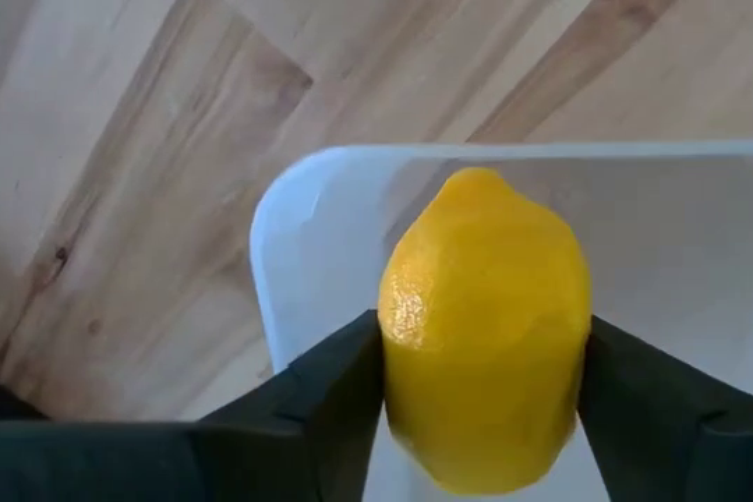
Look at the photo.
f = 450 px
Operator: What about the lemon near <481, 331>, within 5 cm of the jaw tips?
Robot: Yes
